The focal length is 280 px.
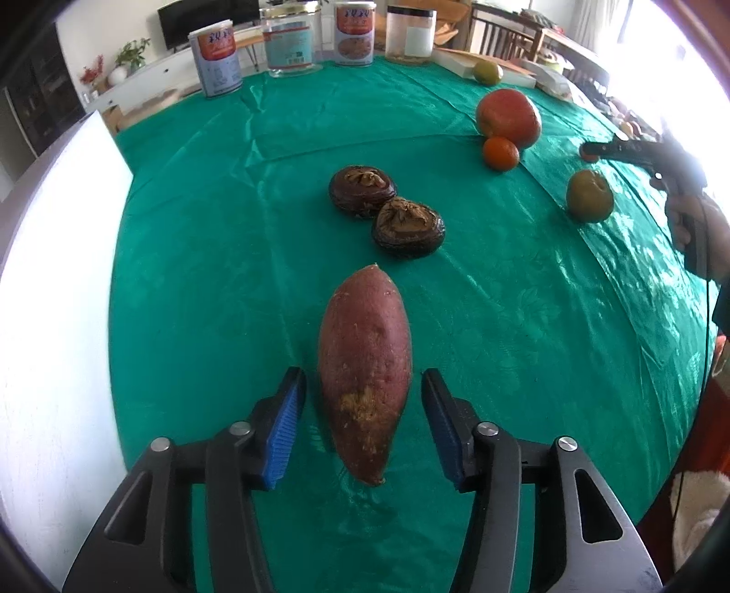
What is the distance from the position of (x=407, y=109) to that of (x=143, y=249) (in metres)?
0.294

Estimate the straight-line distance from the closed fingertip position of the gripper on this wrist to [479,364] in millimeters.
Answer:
64

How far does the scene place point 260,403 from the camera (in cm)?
9.1

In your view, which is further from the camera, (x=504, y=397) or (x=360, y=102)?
(x=360, y=102)

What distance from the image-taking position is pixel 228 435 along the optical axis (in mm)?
70

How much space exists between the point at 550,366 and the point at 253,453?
0.524ft

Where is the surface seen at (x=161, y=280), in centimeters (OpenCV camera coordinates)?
(-13.6, -1.5, 15.7)

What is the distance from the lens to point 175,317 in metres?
0.146

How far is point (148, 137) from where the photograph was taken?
25.3 cm

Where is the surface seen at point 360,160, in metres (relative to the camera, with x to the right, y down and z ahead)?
(-0.001, -0.115, 0.209)

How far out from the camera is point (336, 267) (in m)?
0.162

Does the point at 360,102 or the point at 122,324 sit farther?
the point at 360,102

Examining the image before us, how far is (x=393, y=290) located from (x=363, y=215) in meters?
0.077

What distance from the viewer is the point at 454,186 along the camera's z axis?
0.653 ft

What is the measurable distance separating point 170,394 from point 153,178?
0.222 meters

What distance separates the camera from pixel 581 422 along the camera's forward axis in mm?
121

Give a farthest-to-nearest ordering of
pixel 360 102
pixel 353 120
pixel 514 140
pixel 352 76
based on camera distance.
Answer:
pixel 352 76, pixel 360 102, pixel 353 120, pixel 514 140

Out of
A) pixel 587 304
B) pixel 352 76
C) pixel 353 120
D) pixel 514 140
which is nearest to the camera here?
pixel 587 304

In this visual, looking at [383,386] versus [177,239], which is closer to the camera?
[383,386]

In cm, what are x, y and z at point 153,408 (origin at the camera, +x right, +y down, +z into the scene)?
(-11.9, 6.0, 12.1)

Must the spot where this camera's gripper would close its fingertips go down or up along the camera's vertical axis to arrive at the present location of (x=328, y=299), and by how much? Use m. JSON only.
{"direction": "up", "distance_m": 0.036}

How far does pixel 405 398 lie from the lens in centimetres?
10.2

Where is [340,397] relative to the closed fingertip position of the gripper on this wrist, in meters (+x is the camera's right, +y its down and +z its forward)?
(-0.007, -0.001, -0.034)

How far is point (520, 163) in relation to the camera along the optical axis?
223 millimetres

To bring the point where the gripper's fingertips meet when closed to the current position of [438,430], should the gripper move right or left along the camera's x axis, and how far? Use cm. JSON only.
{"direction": "right", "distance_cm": 2.7}

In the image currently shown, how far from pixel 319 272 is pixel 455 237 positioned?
91mm

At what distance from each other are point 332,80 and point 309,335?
0.363 meters
